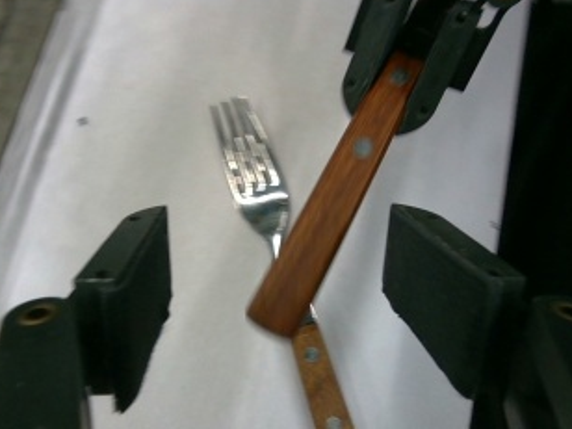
Prompt: Suppose a cable pulls the fork at (262, 199) and the wooden handle at (298, 272) toward the lens at the same speed. Does the fork at (262, 199) arrive first?
Response: no

Prompt: Reading the image line by line, starting at the top like a page of text, which of the fork at (262, 199) or the wooden handle at (298, 272) comes later?
Response: the wooden handle

